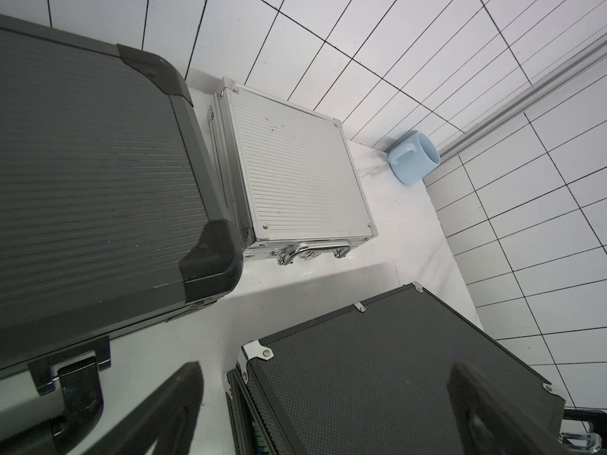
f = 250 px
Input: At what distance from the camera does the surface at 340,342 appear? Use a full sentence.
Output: The z-distance from the camera to the surface at 340,342 is 0.244 m.
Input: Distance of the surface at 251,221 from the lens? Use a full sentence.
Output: The picture puts the surface at 251,221 at a depth of 0.261 m.
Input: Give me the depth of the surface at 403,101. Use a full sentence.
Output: From where the picture was taken, the surface at 403,101 is about 0.513 m away.
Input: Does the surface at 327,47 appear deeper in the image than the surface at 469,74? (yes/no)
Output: No.
